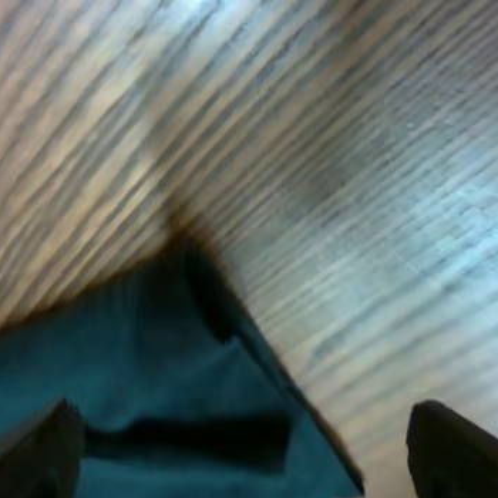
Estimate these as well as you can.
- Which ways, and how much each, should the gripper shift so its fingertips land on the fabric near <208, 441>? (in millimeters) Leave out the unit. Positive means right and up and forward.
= -14, -72, +63
